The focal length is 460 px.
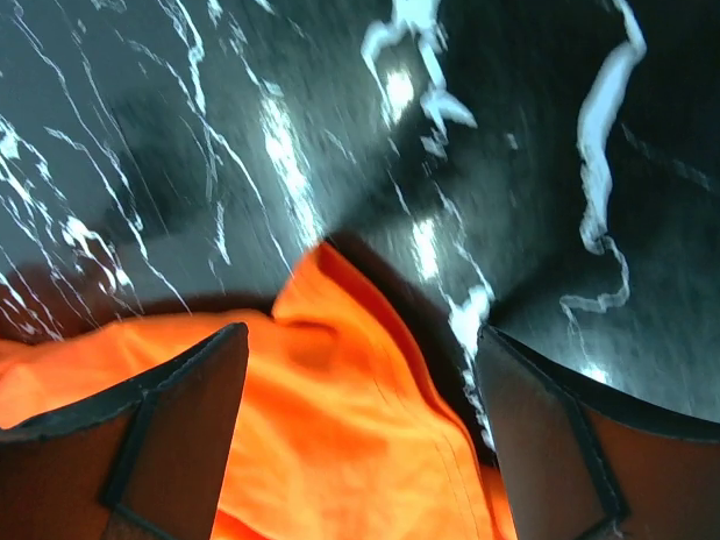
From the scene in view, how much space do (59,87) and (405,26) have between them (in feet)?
0.456

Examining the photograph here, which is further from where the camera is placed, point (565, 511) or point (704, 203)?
point (704, 203)

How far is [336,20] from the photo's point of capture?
0.116 metres

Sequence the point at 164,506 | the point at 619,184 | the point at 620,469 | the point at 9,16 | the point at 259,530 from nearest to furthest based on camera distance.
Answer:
1. the point at 620,469
2. the point at 164,506
3. the point at 619,184
4. the point at 9,16
5. the point at 259,530

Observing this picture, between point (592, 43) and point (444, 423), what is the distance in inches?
5.06

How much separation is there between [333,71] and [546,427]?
0.336 ft

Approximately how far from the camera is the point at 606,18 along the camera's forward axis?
0.093 metres

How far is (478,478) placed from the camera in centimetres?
17.8

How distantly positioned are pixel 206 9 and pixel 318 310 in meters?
0.101

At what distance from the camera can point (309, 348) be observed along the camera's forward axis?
178 millimetres

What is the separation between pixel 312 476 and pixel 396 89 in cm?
17.1

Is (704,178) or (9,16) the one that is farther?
(9,16)

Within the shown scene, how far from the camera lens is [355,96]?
0.125 meters

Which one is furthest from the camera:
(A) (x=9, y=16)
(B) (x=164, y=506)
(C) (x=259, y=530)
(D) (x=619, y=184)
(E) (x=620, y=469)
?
(C) (x=259, y=530)

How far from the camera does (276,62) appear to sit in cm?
12.9

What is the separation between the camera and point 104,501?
0.068 meters

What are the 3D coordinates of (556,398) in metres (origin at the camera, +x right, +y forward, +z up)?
(0.038, 0.087, -0.025)

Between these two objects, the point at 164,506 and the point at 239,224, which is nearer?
the point at 164,506

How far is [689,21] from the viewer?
8.8cm

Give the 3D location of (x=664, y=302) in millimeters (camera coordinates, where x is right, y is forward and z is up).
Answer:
(82, 121, -9)

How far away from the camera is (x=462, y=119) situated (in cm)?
11.7

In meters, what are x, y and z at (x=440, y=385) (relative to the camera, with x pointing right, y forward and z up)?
(0.031, 0.176, -0.045)
